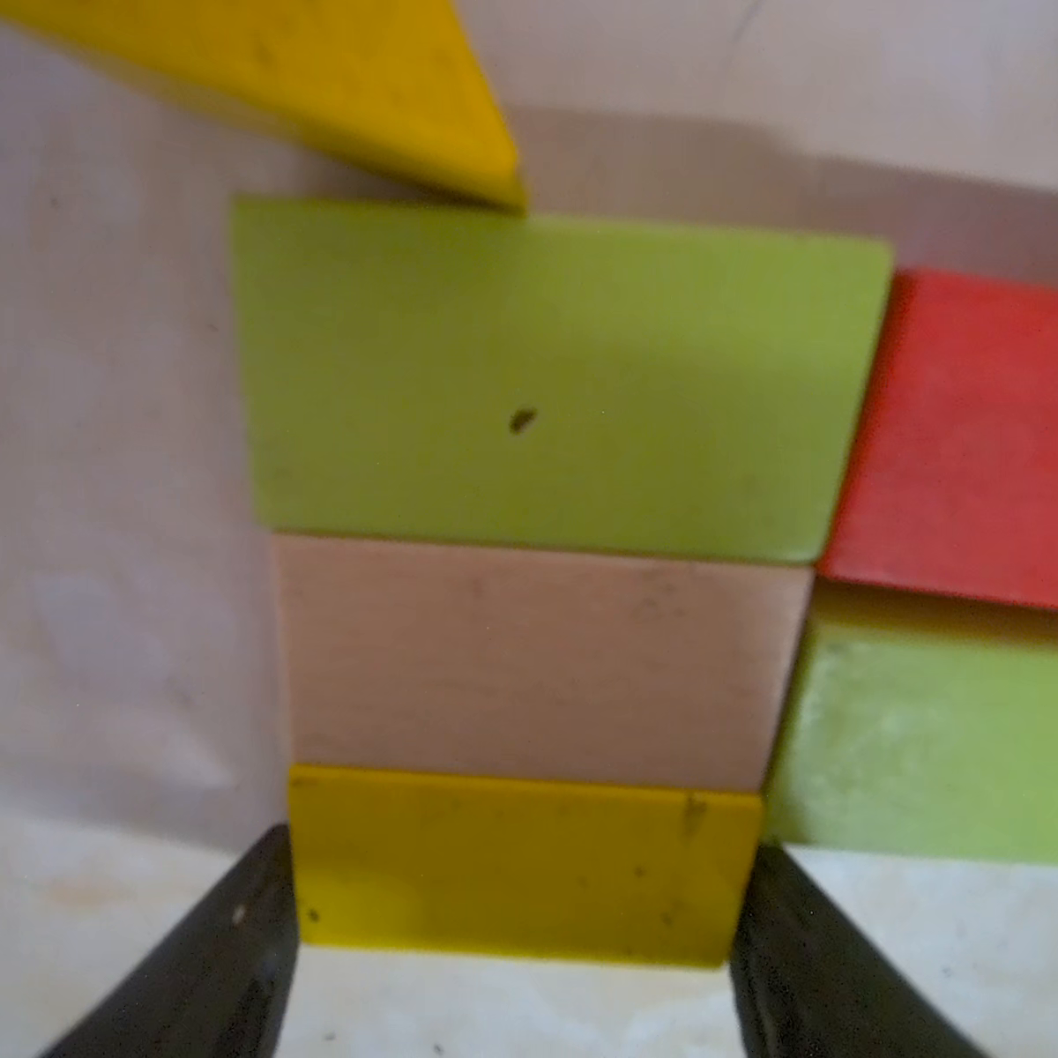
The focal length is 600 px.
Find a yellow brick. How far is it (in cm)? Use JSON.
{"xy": [525, 879], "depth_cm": 7.8}
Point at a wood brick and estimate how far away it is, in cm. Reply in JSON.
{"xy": [533, 659], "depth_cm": 6.8}
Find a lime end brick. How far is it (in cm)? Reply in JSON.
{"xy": [551, 385], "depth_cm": 5.7}
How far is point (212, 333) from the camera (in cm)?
7.1
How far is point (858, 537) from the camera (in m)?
0.062
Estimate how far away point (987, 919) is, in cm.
10.0
